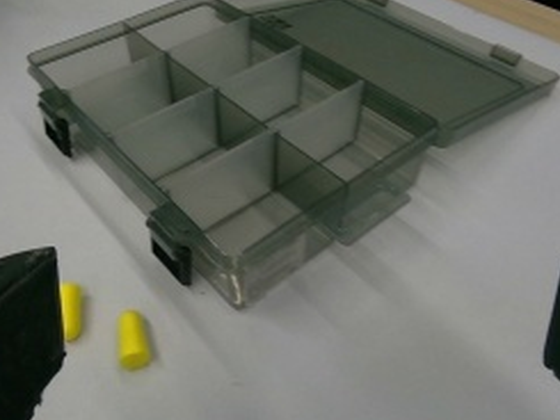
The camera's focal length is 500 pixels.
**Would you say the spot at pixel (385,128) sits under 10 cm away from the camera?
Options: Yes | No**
No

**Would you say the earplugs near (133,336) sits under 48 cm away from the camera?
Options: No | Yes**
Yes

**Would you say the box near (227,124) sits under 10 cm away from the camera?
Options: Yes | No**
No

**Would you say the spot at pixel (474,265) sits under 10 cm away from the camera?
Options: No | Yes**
No

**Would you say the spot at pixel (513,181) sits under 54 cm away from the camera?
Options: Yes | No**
Yes

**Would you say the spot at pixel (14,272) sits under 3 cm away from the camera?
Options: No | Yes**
No

